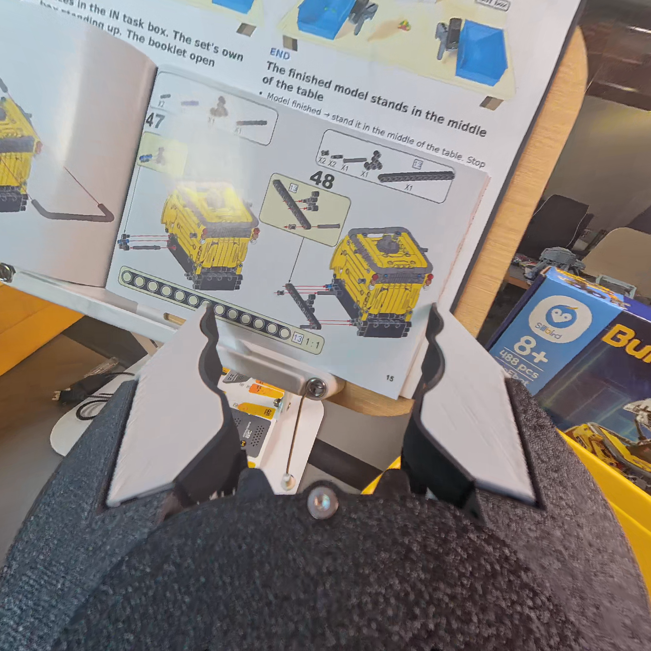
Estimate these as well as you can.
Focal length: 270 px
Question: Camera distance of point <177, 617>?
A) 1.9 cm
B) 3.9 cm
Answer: B)

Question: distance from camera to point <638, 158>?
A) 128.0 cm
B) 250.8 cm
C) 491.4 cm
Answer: B)

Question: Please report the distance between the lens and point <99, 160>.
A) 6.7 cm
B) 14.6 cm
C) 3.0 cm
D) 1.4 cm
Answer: B)

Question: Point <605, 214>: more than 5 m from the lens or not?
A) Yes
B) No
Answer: B)

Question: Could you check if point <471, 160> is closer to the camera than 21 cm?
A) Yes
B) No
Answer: A)

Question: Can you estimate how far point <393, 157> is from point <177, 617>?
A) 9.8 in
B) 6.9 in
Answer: B)

